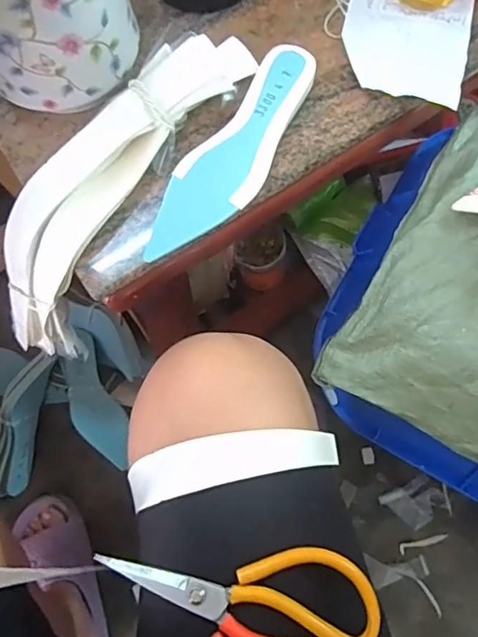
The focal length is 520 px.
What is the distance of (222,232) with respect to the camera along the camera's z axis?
480mm

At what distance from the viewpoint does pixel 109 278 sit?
460mm

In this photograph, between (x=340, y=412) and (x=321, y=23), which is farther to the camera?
(x=340, y=412)

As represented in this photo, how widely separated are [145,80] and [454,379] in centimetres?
40.4

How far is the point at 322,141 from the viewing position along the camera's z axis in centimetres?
49.0

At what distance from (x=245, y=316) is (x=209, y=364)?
43.2cm

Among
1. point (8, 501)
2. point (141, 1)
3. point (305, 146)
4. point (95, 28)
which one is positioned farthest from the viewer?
point (8, 501)

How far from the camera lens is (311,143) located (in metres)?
0.489

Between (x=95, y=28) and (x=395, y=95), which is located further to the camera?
(x=395, y=95)

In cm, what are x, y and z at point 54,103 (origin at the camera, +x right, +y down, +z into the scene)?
(-17.1, -20.1, 48.6)

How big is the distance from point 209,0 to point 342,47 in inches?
6.07

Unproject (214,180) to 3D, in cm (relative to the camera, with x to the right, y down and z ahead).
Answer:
(-2.2, -12.8, 47.4)

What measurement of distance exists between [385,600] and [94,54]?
2.667 feet

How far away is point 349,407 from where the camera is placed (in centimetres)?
63.1

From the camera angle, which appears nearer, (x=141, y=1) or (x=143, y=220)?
(x=143, y=220)

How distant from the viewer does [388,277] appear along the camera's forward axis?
0.536m

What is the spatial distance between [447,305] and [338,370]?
126 mm

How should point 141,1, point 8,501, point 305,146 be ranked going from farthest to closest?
point 8,501
point 141,1
point 305,146

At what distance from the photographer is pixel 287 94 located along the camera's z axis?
1.609 ft

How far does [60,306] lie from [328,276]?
1.601ft

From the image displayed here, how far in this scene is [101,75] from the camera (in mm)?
479

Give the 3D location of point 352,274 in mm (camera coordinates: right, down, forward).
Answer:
(155, -60, 695)

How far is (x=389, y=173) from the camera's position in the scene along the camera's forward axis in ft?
2.677
